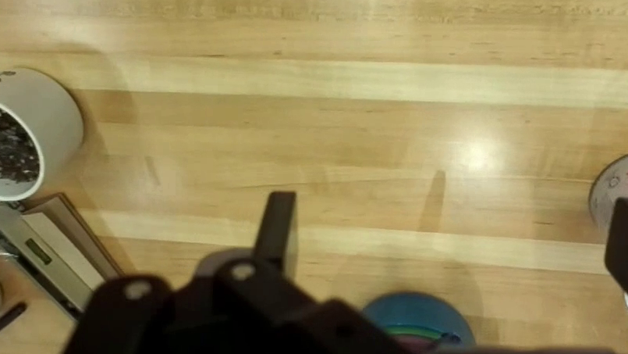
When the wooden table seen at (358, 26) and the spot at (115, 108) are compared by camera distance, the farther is the spot at (115, 108).
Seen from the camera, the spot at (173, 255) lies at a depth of 48.6 centimeters.
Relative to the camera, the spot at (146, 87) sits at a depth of 40.4 centimeters.
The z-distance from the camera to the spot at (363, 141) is 39.3 centimeters.
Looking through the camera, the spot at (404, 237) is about 43.0 centimeters away.
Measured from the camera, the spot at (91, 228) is 48.5 centimeters away.
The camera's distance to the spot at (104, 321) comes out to 10.0 centimeters.
